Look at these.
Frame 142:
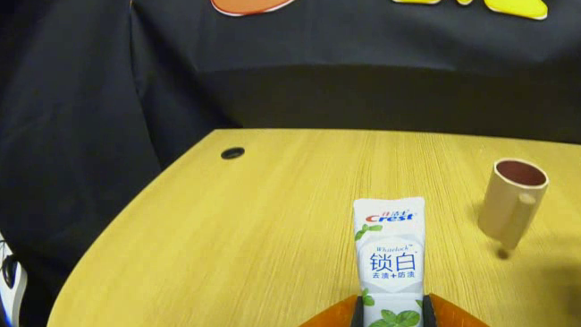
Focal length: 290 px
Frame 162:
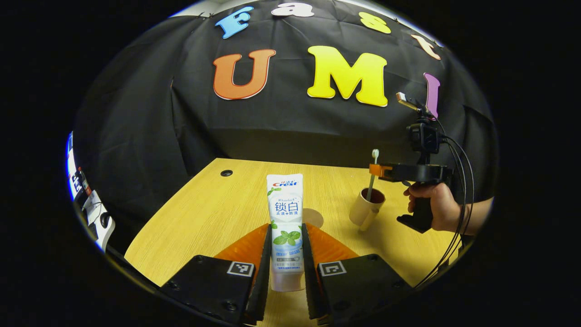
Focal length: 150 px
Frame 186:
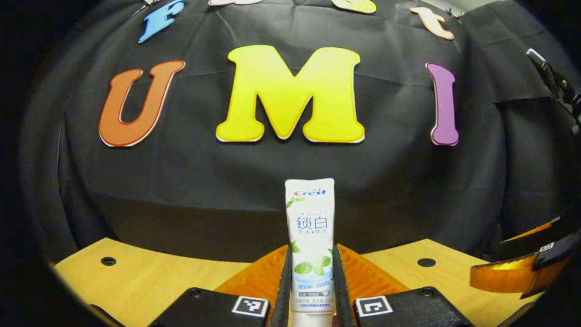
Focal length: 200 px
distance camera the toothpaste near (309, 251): around 122mm
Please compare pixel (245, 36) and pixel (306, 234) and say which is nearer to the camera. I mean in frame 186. pixel (306, 234)
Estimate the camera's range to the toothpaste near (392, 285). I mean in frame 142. around 116mm
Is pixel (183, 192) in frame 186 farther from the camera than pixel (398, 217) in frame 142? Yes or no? yes
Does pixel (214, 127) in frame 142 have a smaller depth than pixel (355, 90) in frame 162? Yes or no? no
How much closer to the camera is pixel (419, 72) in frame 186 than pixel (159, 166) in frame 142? 313mm
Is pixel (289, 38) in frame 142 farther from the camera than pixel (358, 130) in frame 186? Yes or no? yes
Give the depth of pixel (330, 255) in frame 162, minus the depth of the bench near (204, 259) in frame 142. -230mm
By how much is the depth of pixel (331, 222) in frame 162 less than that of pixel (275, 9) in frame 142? 196mm
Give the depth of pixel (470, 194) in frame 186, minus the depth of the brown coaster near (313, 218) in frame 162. 115mm
